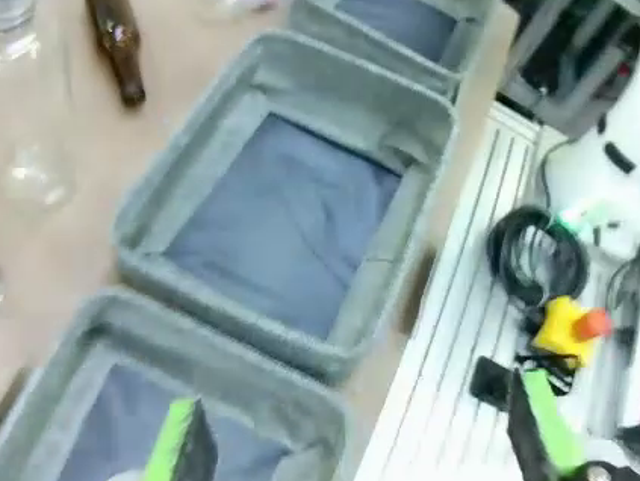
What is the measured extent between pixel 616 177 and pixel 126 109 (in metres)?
0.67

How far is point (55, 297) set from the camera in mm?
440

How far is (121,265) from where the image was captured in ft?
1.28

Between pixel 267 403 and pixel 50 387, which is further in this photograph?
pixel 267 403

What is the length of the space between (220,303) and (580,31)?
225.0cm

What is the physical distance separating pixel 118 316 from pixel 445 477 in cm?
42.3

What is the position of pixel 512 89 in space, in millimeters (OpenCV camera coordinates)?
(711, -565, 1908)

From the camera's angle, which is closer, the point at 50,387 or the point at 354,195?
the point at 50,387

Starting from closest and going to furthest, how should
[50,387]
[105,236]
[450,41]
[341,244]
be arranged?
[50,387] < [105,236] < [341,244] < [450,41]

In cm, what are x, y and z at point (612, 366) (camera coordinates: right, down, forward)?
(43.8, 18.9, 73.0)

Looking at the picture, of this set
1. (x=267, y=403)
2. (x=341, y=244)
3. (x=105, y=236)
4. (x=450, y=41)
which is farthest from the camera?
(x=450, y=41)

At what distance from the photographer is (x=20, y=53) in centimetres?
32.1

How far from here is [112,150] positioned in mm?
521

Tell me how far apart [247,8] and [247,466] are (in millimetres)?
538

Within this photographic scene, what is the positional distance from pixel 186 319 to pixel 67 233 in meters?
0.17

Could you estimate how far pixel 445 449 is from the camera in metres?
0.61

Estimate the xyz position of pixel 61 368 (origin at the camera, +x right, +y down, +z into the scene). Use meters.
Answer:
(-0.195, 0.094, 0.374)

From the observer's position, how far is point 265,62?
0.55 m

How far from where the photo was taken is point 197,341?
387mm

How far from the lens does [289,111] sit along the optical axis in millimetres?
587

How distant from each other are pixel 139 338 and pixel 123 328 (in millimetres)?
15

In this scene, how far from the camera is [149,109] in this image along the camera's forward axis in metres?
0.56

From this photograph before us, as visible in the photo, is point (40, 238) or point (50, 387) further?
point (40, 238)
